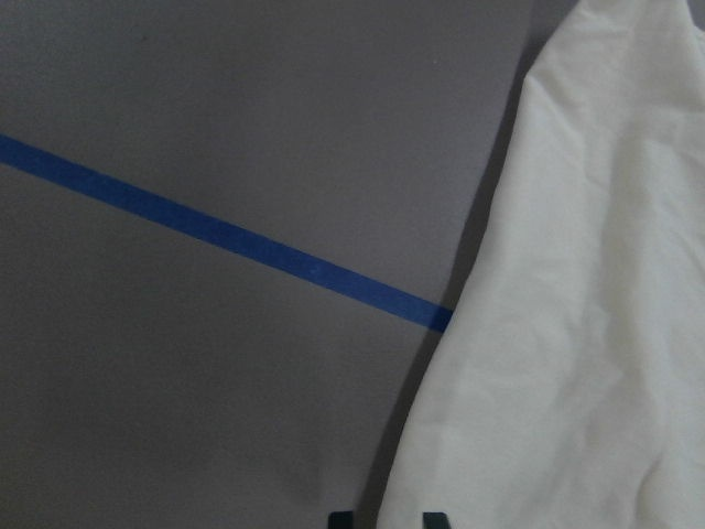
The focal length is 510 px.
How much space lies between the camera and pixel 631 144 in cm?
22.5

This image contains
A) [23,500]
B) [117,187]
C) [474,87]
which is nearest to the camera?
[23,500]

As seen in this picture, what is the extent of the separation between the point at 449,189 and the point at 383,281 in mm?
49

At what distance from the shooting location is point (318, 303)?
191 mm

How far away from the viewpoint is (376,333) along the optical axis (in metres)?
0.192

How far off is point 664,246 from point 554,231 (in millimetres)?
48

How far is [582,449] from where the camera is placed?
18.2 cm

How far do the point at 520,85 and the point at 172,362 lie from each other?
0.185 meters

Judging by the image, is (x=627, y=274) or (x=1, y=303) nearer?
(x=1, y=303)

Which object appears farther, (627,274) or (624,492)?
(627,274)

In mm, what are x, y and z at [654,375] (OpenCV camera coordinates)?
(112, 40, 190)

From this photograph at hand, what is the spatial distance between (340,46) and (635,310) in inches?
6.28

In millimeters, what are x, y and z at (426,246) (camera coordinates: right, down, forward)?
(29, -8, 203)

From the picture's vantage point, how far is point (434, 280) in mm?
200

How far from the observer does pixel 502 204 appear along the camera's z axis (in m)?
0.204

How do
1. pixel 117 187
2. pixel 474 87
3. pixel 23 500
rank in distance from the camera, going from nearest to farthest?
pixel 23 500, pixel 117 187, pixel 474 87

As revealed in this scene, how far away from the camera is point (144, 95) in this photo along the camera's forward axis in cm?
20.0

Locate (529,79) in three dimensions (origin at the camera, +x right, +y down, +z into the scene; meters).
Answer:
(0.079, -0.084, 0.229)

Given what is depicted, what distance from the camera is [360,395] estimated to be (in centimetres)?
18.5

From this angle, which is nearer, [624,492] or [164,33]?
[624,492]

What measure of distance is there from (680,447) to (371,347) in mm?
118

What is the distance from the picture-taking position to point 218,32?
0.212 meters

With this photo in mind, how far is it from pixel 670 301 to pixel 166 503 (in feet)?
0.656
